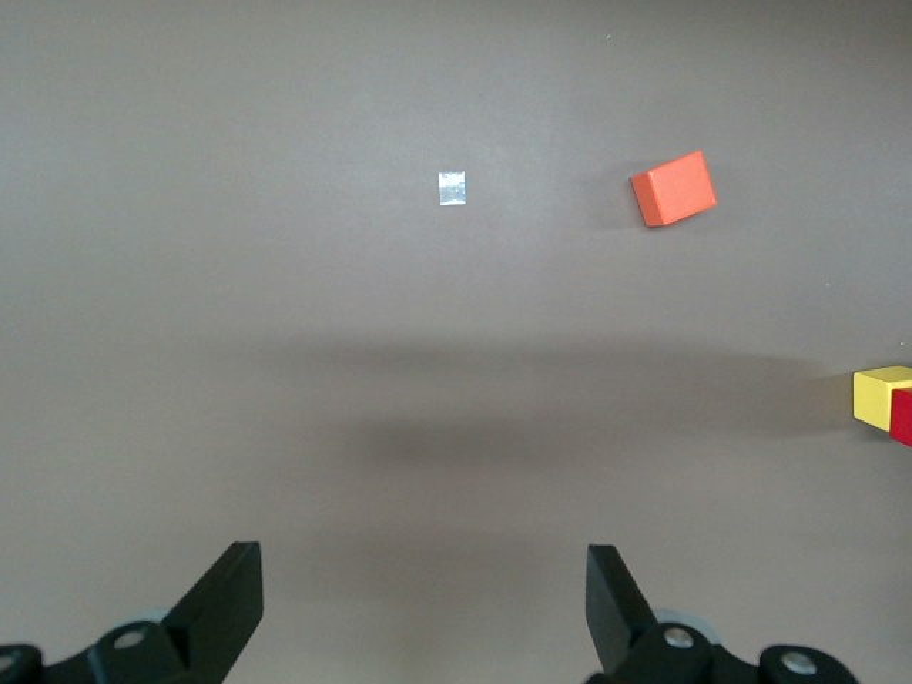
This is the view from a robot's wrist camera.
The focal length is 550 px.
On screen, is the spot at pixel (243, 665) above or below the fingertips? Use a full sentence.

The spot at pixel (243, 665) appears below the fingertips in the camera image.

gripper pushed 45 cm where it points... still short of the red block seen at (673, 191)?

Nope.

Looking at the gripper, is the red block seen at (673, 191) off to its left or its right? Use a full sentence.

Horizontally, the red block seen at (673, 191) is offset from the gripper to the right.

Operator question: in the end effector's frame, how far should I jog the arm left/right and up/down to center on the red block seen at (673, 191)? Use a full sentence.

The in-plane displacement from the gripper axis to the red block seen at (673, 191) amounts to 19.4 cm to the right and 16.9 cm up.

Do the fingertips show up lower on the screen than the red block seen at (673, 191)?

Yep.

